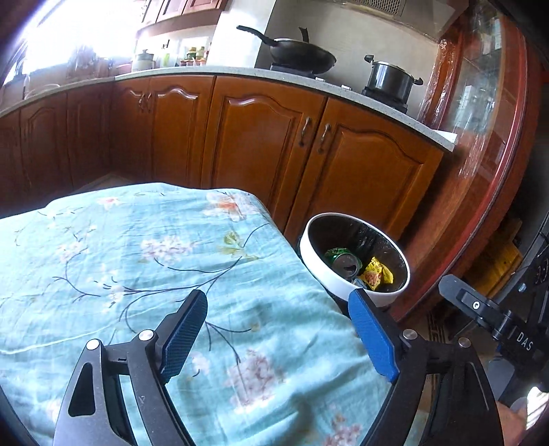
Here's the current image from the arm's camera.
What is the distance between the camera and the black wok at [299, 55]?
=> 669 millimetres.
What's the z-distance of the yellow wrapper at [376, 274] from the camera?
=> 348 millimetres.
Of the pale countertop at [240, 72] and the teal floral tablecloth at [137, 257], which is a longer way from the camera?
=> The pale countertop.
